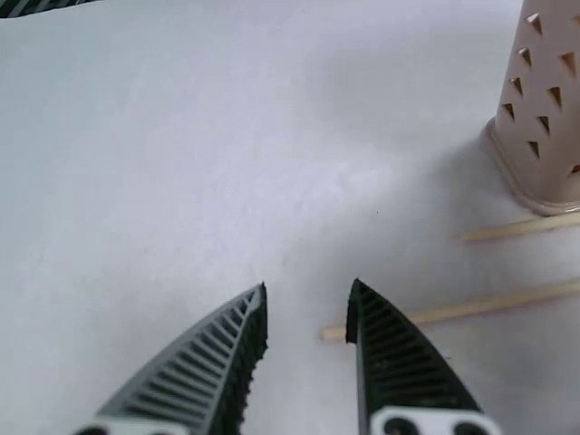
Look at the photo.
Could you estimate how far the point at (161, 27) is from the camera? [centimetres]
30.9 centimetres

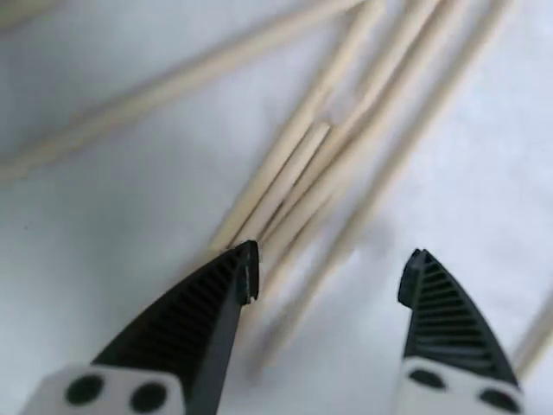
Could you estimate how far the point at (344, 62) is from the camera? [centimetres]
11.8 centimetres

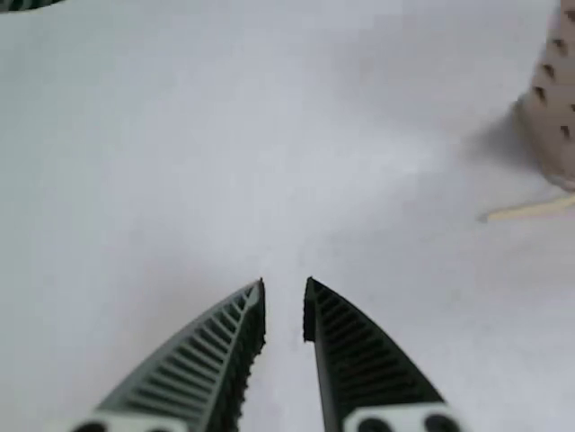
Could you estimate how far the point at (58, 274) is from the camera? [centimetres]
25.5 centimetres

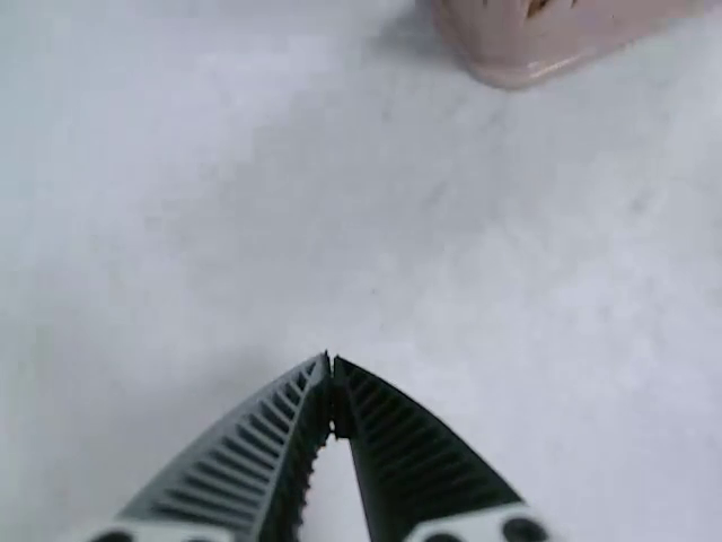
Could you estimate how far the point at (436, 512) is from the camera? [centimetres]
8.7 centimetres

